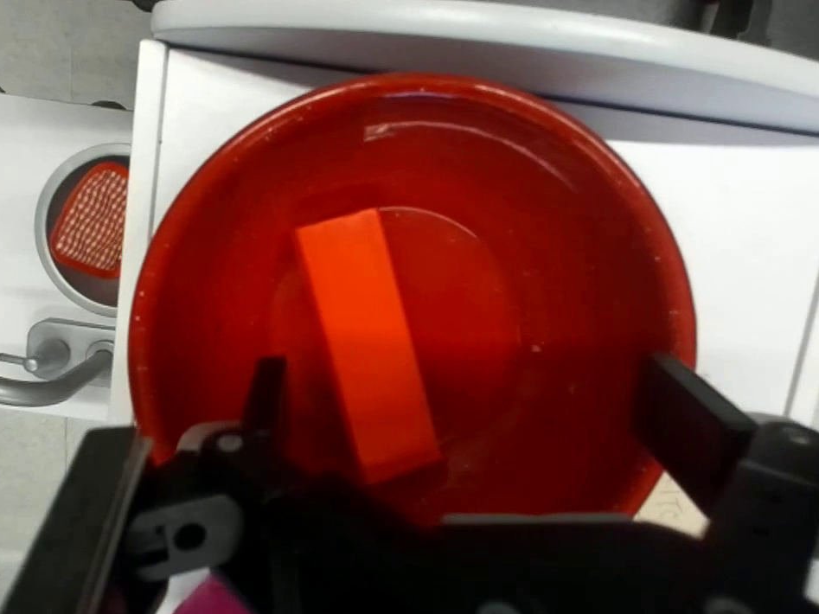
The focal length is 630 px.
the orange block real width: 2.8 centimeters
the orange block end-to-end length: 9.0 centimeters
